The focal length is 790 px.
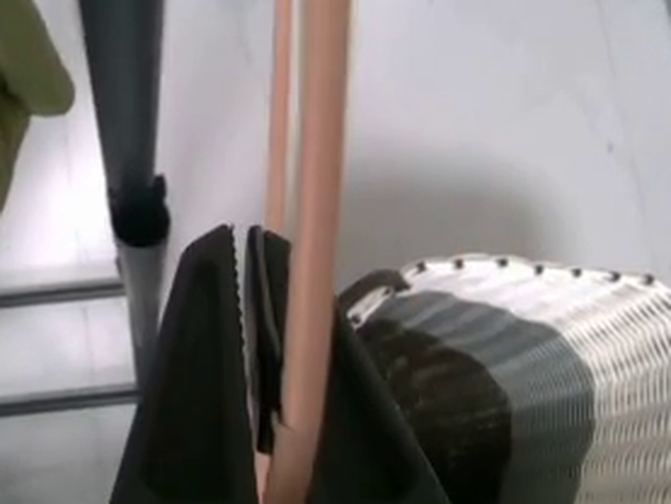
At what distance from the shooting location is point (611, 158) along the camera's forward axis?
130.8 cm

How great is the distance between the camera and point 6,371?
0.998m

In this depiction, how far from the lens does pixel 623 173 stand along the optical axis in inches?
51.48

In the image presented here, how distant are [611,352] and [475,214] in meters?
0.441

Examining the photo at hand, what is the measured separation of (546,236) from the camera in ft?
4.126

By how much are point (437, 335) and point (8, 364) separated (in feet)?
1.844

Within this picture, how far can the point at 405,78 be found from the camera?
1255 mm

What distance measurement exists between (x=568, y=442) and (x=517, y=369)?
11.0 cm

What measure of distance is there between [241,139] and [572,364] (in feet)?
1.844

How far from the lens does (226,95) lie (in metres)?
1.174

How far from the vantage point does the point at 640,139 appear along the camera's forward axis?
52.15 inches

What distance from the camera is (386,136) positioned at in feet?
4.047

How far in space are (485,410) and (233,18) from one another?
26.39 inches

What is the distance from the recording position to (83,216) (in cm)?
106.0

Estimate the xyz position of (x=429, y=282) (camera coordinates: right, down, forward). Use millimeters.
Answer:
(76, 26, 694)

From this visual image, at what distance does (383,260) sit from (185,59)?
0.422 m

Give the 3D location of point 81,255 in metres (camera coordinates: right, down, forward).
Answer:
(-0.354, 0.004, 1.049)

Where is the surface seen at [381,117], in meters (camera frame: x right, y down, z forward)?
(0.063, -0.205, 1.237)
